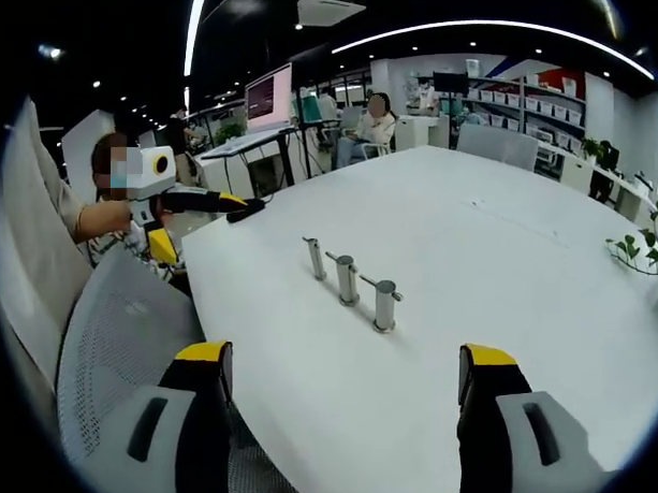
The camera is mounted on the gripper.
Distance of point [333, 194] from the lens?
58.1 cm
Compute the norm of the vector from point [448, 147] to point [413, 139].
99.5 cm
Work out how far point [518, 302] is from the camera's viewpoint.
21.9 cm
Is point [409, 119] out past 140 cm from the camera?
yes
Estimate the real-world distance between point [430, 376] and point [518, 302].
16.9 cm
